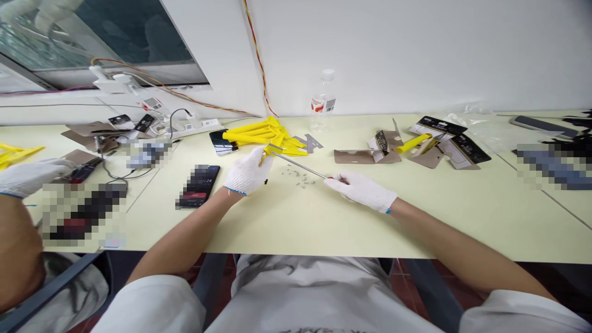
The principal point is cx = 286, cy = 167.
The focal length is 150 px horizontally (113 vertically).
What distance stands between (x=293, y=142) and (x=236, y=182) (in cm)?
28.3

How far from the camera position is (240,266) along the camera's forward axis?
1.448 ft

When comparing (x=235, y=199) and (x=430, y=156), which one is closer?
(x=235, y=199)

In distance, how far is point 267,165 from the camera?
34.3 cm

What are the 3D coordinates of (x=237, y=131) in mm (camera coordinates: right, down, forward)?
(-166, -160, 496)

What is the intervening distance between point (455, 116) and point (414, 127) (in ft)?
0.509

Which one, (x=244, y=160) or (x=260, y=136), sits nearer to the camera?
(x=244, y=160)

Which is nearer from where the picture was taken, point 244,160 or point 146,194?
point 244,160

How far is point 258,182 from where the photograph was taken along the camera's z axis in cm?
32.0

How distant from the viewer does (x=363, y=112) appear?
0.621 metres

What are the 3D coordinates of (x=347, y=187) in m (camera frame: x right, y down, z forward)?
(0.123, 0.054, 0.299)

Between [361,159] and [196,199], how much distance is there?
1.577 ft

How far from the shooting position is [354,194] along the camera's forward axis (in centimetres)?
28.5

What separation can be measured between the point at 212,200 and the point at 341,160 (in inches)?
14.34

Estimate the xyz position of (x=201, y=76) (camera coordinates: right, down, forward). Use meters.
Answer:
(-0.332, -0.466, 0.571)

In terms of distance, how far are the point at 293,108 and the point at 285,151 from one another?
284mm

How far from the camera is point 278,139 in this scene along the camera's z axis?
49.6 cm

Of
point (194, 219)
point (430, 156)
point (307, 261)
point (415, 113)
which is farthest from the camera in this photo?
point (415, 113)

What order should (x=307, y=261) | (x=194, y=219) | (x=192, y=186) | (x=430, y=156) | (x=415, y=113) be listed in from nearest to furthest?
1. (x=194, y=219)
2. (x=307, y=261)
3. (x=192, y=186)
4. (x=430, y=156)
5. (x=415, y=113)

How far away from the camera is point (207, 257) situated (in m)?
0.376

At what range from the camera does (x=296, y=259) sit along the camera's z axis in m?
0.355

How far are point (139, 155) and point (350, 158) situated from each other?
27.30 inches

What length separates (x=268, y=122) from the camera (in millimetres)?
537
